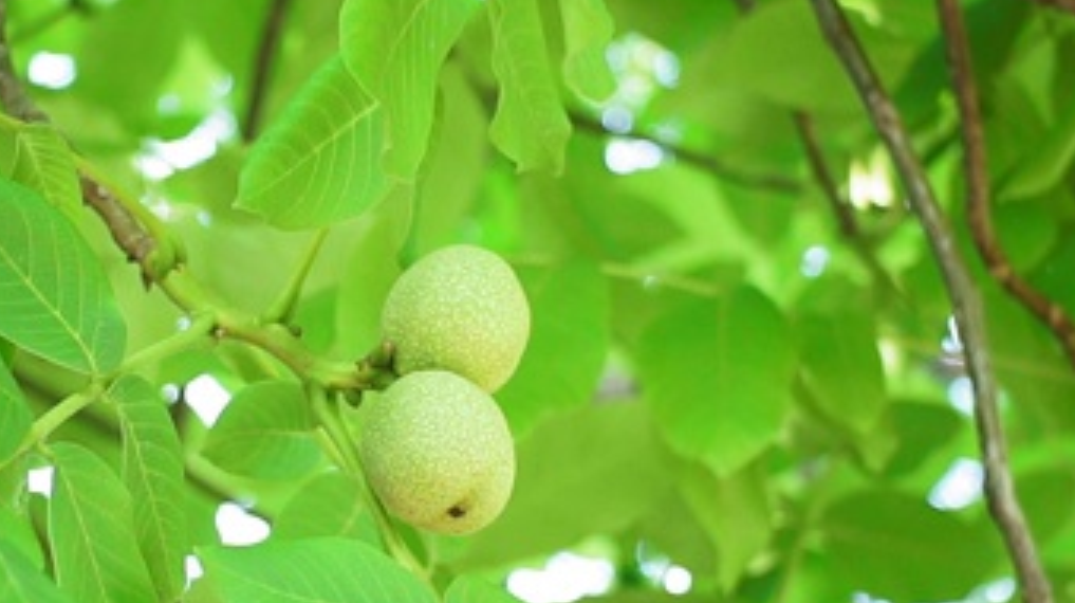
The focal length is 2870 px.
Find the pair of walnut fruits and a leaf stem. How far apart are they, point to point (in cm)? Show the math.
Pair of walnut fruits: pixel (448, 391), depth ≈ 78.1 cm
Leaf stem: pixel (33, 439), depth ≈ 71.7 cm
Difference across the image ≈ 10.7 cm
Depth difference = 78.1 - 71.7 = 6.4 cm
Total distance = √(difference across the image² + depth difference²) = √(10.7² + 6.4²) = 12.5 cm
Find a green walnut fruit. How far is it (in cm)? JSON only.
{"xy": [439, 452], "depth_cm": 77.2}
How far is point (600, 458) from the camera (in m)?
1.083
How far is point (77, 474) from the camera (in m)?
0.724
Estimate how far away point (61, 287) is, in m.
0.757
